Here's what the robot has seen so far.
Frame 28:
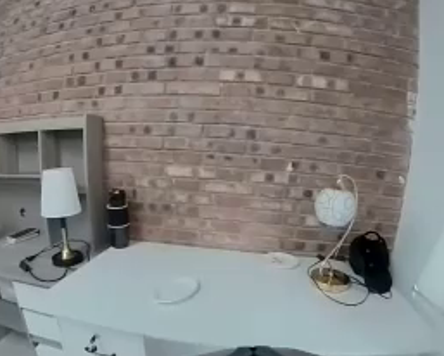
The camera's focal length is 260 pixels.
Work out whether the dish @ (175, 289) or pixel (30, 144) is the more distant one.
Pixel (30, 144)
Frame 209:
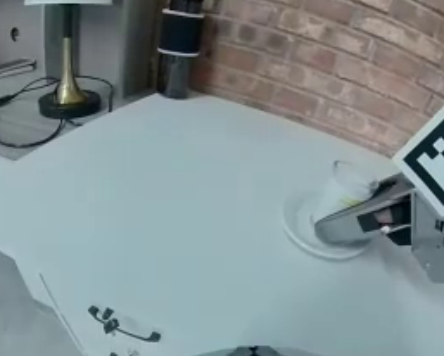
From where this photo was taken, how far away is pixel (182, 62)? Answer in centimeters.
56.6 cm
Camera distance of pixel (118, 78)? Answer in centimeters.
59.8 cm
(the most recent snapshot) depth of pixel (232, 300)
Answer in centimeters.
20.2 cm
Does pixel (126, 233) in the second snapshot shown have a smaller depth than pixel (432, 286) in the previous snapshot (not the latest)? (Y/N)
N
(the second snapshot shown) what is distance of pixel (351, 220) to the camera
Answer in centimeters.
23.6 cm
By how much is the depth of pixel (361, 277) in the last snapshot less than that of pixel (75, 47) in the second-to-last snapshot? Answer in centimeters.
90.1 cm
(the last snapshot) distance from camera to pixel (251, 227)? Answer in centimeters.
28.3 cm
